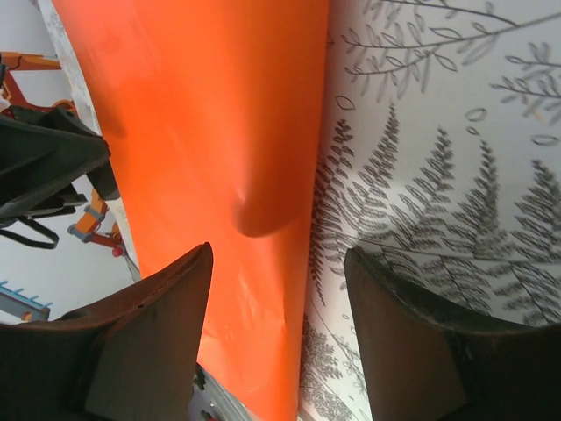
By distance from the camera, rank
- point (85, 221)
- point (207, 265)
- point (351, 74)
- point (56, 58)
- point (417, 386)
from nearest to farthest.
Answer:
point (417, 386), point (351, 74), point (207, 265), point (56, 58), point (85, 221)

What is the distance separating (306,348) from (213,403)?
41.1 cm

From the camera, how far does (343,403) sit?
20.5 centimetres

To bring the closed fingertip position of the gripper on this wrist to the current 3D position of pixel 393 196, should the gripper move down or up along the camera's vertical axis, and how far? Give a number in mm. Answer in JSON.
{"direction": "up", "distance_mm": 24}

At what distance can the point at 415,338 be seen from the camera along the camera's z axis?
2.83 inches

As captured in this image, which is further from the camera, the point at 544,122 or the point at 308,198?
the point at 308,198

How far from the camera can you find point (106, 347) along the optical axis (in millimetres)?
60

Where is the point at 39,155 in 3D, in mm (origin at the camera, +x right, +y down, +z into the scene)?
(-167, -37, 235)

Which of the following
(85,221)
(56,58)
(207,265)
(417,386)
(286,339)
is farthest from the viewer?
(85,221)

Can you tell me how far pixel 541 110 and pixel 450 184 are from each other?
0.098 feet

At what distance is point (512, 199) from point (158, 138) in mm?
169

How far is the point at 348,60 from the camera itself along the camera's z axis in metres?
0.116

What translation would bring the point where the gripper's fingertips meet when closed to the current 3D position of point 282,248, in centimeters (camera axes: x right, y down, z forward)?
(0.2, -0.2, 0.4)

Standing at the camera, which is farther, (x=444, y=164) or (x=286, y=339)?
(x=286, y=339)

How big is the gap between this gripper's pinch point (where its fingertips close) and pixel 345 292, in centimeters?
4.1

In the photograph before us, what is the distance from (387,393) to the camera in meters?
0.091

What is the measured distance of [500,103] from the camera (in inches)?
3.34

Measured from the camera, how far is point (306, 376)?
235 millimetres

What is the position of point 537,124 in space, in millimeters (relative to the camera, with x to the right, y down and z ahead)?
(60, -20, 80)

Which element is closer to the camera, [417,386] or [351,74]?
[417,386]

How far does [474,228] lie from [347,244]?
2.27 inches

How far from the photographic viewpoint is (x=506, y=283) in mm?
100

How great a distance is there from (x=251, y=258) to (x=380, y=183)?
7.6cm

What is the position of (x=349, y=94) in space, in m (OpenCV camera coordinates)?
(0.024, -0.040, 0.121)

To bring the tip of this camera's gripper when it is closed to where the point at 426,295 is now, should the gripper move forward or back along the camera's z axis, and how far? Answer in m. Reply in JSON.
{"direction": "back", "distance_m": 0.058}

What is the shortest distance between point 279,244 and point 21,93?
0.719 metres

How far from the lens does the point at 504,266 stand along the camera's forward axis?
3.87 inches
